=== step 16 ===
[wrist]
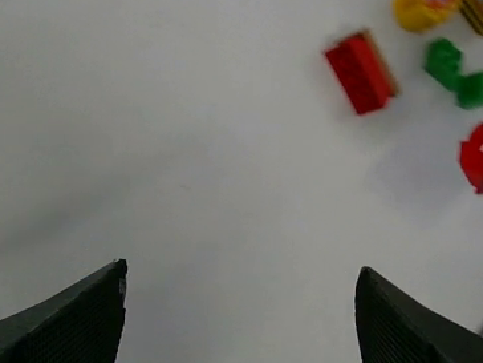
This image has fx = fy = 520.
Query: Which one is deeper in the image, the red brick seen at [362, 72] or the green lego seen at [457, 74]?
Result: green lego
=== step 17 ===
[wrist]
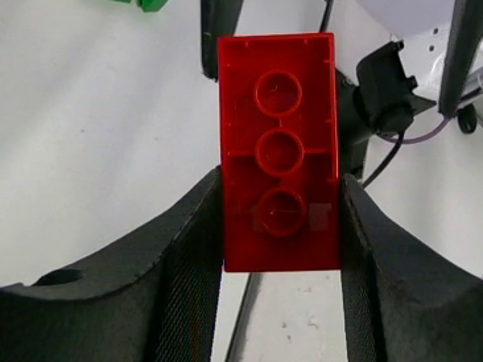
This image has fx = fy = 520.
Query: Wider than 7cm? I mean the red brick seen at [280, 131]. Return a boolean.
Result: false
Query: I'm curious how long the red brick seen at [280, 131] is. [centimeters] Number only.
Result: 6.3
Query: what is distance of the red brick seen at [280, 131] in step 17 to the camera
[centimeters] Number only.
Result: 13.6
